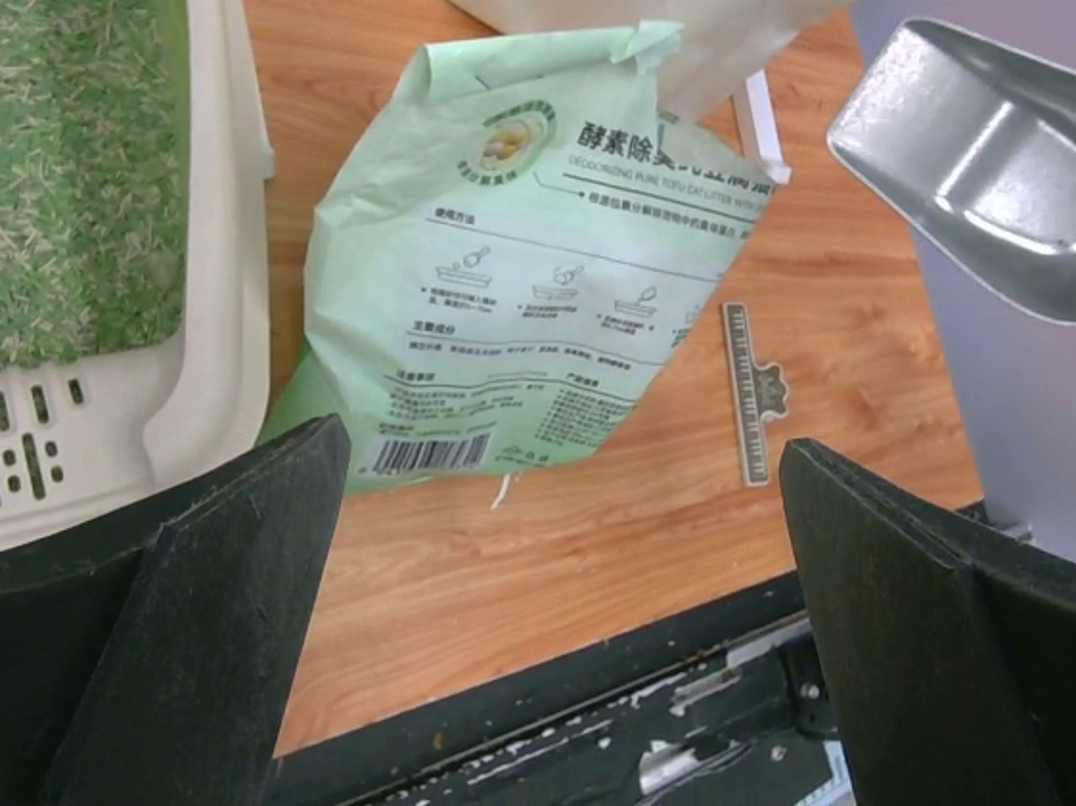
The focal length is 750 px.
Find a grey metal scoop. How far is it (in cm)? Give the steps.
Pixel: (1023, 163)
Opposite edges: (973, 275), (1052, 65)
Size in the image = √((1052 − 973)² + (275 − 65)²) = 224 px
Physical size ≈ 7.8 cm
Distance from the camera = focal length × physical size ÷ size in the image = 750 × 7.8 ÷ 224 = 26.1 cm
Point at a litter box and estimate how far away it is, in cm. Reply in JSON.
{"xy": [48, 447], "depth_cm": 27.4}
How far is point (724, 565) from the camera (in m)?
0.555
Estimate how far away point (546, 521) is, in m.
0.482
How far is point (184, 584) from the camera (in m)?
0.088
